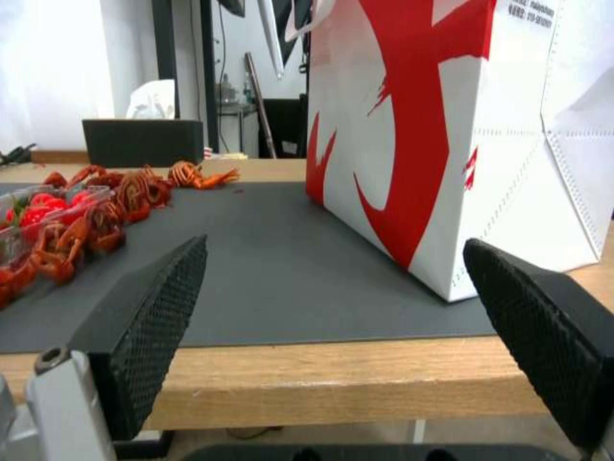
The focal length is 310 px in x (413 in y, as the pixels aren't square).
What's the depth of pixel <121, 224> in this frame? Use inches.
15.0 inches

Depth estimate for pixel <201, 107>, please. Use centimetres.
117.8 centimetres

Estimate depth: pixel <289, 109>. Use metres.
2.796 metres

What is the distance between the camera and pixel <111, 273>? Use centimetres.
28.0 centimetres

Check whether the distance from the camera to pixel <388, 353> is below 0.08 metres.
no

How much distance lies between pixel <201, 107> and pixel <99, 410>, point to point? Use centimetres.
122.7 centimetres

